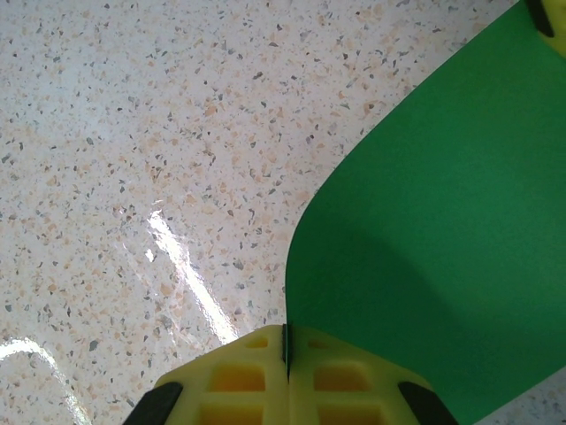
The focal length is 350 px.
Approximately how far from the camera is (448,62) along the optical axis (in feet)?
0.404

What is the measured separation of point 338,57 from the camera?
5.35 inches

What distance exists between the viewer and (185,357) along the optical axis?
0.448 ft

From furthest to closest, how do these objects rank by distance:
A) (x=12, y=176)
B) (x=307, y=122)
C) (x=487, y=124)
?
(x=12, y=176) > (x=307, y=122) > (x=487, y=124)

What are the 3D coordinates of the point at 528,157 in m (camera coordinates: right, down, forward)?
(0.079, -0.019, 0.110)

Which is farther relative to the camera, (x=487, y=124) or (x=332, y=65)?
(x=332, y=65)

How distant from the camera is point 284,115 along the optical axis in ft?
0.453

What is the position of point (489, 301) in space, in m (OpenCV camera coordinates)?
(0.066, 0.027, 0.110)

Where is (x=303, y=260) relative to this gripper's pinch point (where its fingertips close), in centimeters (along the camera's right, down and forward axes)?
(0.6, -1.8, 3.7)

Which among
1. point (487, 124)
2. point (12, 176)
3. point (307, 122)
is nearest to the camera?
point (487, 124)

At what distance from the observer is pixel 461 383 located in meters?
0.111

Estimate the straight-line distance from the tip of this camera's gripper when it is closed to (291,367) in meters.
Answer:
0.025

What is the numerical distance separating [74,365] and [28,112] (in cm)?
12.1

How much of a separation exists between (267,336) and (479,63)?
0.375 feet

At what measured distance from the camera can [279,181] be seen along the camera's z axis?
0.446 ft

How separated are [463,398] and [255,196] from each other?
10.0 cm

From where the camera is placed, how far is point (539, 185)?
0.109 metres

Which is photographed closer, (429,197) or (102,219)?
(429,197)

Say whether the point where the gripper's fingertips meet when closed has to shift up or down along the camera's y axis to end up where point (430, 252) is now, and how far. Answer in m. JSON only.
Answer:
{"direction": "up", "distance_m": 0.022}

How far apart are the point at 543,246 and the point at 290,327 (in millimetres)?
83

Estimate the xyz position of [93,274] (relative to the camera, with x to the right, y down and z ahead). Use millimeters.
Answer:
(-83, 26, 149)

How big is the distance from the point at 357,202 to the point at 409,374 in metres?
0.071

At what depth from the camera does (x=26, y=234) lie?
6.28 inches

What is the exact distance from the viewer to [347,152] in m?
0.131

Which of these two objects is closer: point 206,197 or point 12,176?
point 206,197

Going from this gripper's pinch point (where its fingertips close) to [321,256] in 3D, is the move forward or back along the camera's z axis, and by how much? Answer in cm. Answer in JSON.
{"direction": "forward", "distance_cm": 3.5}

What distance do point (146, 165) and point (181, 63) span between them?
47 mm
